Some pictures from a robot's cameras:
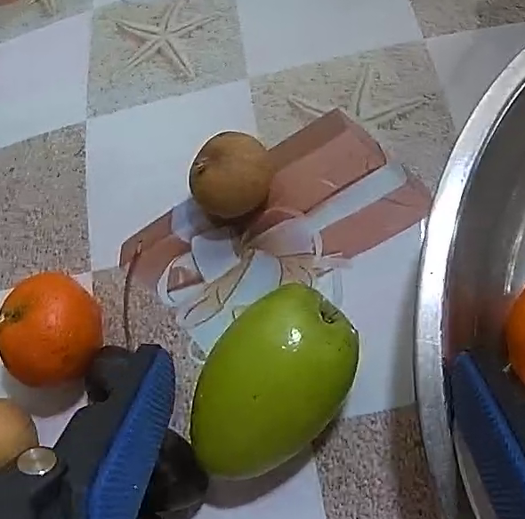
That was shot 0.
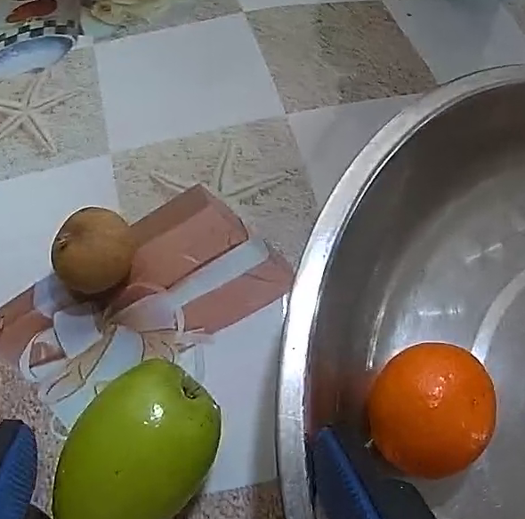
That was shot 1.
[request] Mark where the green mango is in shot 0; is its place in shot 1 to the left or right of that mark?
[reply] left
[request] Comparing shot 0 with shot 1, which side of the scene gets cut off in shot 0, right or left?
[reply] right
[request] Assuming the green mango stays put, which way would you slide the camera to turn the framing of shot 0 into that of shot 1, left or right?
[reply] right
